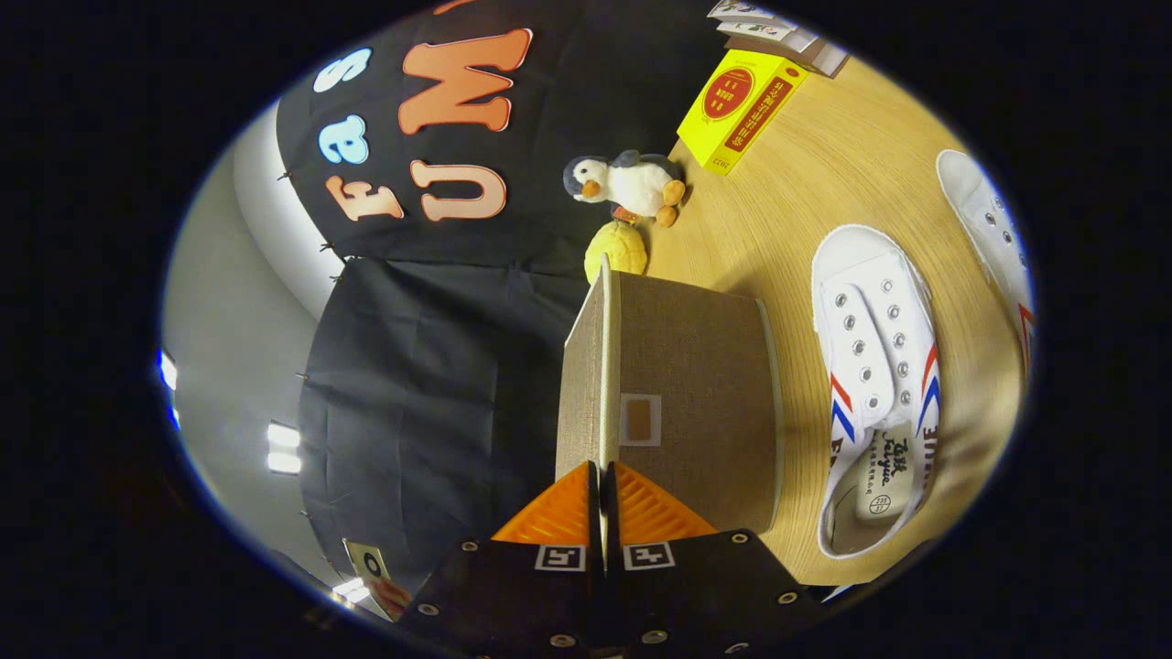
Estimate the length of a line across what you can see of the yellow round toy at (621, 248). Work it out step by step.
True span ≈ 12.3 cm
Endpoints: (585, 255), (645, 244)
Span in the image = sqrt((645 - 585)^2 + (255 - 244)^2) = 61 px
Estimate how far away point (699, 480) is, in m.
0.181
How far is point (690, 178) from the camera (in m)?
0.432
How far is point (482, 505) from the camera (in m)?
0.939
